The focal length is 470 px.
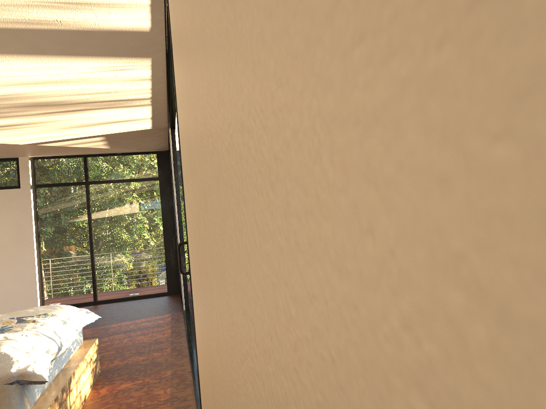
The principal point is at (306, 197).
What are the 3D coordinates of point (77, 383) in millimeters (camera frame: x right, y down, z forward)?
(-1409, 1144, 2899)

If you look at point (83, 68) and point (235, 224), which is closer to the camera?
point (235, 224)

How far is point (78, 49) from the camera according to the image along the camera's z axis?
3.30m

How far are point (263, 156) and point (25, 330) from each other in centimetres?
289

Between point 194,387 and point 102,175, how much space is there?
5690mm

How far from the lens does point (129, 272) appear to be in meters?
7.89

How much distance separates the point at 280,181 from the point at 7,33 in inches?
131

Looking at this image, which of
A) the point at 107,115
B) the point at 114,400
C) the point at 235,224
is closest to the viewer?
the point at 235,224

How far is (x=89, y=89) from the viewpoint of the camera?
417cm

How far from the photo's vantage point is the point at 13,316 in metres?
3.24

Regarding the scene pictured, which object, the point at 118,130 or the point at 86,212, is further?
the point at 86,212

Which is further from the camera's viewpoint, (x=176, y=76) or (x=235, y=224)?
(x=176, y=76)

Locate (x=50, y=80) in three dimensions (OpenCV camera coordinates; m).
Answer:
(-2.02, -0.93, 3.74)

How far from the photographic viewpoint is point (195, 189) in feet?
2.70

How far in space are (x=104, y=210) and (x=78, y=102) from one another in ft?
12.4

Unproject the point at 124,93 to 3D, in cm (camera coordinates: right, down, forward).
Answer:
(-174, -100, 453)

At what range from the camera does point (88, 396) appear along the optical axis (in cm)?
319

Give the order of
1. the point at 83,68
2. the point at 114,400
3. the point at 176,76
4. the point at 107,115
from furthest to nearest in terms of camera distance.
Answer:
1. the point at 107,115
2. the point at 83,68
3. the point at 114,400
4. the point at 176,76

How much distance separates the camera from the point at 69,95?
4.18m

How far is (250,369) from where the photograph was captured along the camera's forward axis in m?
0.34

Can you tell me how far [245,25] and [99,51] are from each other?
11.9ft

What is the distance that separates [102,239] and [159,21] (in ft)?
18.2

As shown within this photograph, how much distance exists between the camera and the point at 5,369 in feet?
6.97
